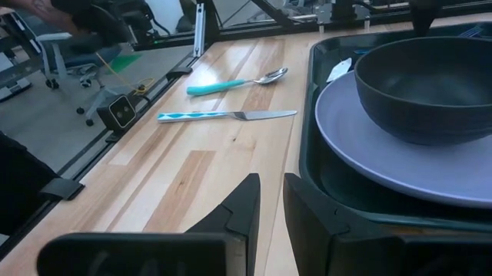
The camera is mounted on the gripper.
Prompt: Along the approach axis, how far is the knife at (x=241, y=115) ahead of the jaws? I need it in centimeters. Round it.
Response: Roughly 29cm

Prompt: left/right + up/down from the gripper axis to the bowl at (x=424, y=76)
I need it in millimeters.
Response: 202mm to the right and 23mm up

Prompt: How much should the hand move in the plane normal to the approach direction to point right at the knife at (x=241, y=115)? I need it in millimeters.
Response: 19mm to the left and 48mm down

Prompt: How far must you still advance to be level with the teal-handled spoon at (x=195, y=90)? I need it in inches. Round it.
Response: Roughly 15in

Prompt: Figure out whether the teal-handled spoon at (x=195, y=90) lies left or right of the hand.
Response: Left

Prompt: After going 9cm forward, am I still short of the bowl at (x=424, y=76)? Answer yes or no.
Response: Yes

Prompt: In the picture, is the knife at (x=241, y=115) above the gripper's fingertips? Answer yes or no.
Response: Yes

